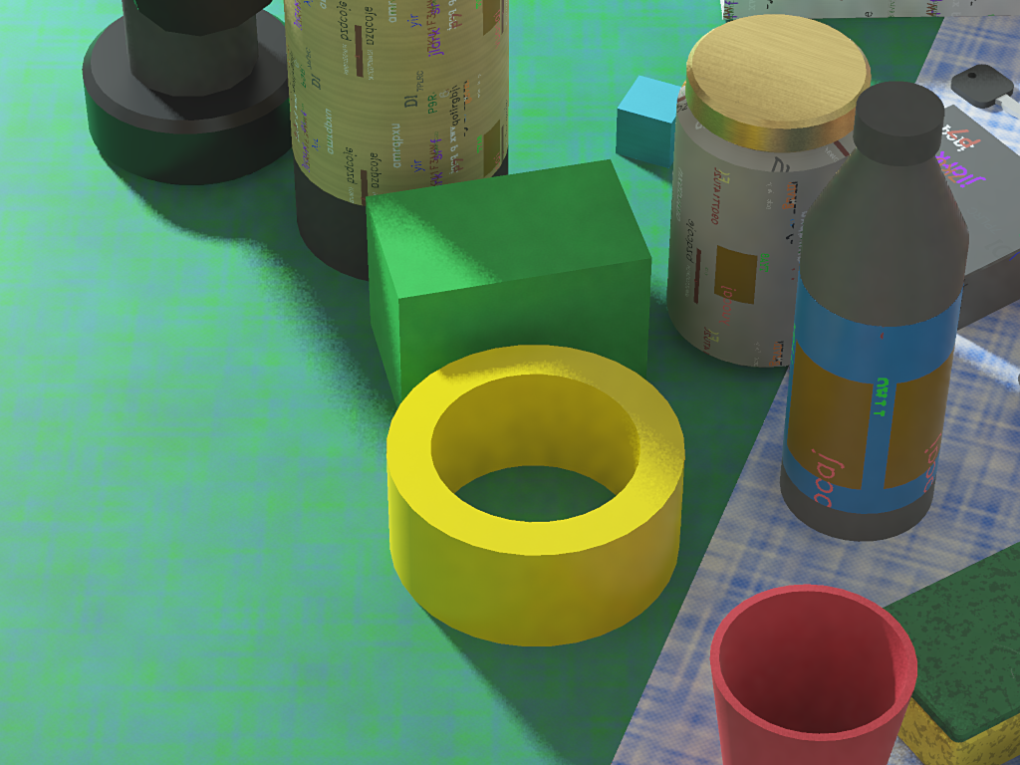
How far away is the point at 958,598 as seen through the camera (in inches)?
42.01

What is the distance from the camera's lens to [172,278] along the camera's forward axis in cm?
123.6

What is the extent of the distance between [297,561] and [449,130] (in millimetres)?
184

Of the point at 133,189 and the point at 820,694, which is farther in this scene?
the point at 133,189

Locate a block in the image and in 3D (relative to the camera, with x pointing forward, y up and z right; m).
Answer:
[507, 270], at (1.140, 0.042, -0.001)

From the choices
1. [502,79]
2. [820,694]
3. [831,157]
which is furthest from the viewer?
[502,79]

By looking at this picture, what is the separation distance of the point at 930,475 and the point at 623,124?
0.239 m

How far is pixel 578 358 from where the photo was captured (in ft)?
3.714

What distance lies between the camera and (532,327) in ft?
3.790

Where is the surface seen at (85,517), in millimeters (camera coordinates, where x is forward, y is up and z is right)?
(1138, -51, -159)

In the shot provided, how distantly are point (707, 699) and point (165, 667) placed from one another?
0.193 m

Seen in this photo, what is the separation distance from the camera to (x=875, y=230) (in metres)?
1.037

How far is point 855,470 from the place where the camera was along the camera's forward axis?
3.625 feet

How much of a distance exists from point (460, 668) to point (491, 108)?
0.782 feet

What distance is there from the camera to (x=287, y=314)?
122.0 cm

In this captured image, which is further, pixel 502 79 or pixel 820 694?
pixel 502 79

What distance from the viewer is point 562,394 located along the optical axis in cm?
113.1

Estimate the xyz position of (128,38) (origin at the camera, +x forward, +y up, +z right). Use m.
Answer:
(1.263, 0.143, -0.158)
